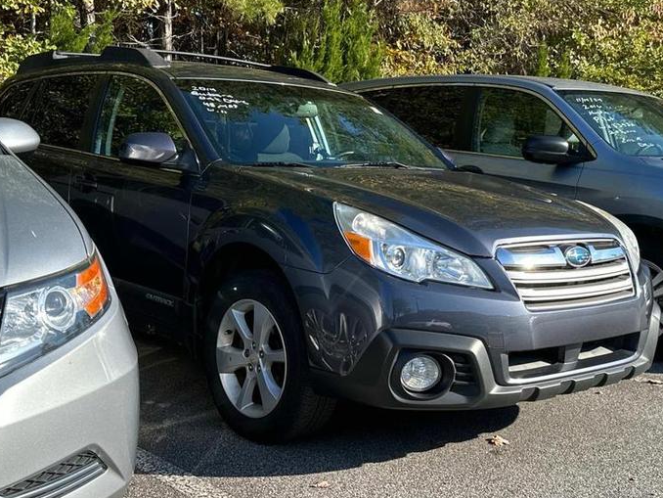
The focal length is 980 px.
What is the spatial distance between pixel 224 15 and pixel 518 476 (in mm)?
13769

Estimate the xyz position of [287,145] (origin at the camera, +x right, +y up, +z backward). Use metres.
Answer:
(-0.21, 0.51, -4.80)

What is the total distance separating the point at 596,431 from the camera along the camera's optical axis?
4385mm

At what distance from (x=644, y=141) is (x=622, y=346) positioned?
2.63 metres

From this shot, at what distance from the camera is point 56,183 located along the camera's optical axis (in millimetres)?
5390

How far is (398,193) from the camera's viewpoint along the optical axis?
13.5 ft

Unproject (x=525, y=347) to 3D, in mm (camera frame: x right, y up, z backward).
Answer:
(741, -377, -3689)

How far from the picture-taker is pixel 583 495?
3.64m

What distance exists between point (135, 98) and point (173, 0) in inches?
396

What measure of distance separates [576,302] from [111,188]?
2437 millimetres

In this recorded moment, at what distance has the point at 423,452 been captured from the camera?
4.10m

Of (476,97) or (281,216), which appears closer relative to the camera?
(281,216)

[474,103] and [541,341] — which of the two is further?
[474,103]

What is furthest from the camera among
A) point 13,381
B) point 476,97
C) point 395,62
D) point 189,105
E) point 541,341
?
point 395,62

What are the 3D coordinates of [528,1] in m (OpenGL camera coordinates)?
(3.75, 4.71, -18.50)

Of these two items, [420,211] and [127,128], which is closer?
[420,211]

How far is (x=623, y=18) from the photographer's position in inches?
787

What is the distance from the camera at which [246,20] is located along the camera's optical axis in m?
14.9

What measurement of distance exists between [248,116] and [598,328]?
2.02 m

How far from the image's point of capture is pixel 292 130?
4.91m

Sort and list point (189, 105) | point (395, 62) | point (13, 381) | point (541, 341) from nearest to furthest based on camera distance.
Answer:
point (13, 381)
point (541, 341)
point (189, 105)
point (395, 62)

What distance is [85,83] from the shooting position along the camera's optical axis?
18.0ft

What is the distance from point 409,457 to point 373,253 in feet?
3.05
